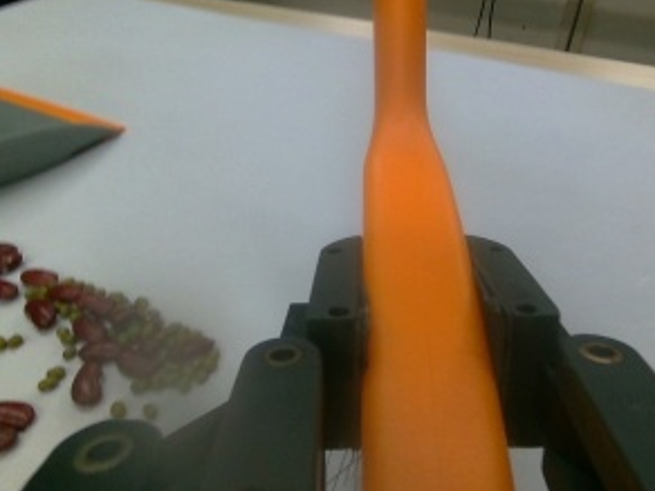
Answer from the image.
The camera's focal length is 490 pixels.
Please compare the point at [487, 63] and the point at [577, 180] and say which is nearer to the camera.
The point at [577, 180]
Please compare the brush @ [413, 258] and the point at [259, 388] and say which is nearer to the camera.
The point at [259, 388]
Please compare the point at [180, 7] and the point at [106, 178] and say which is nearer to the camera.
The point at [106, 178]
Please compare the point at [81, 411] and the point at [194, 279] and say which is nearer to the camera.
The point at [81, 411]
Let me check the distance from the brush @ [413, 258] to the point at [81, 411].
12.5 centimetres
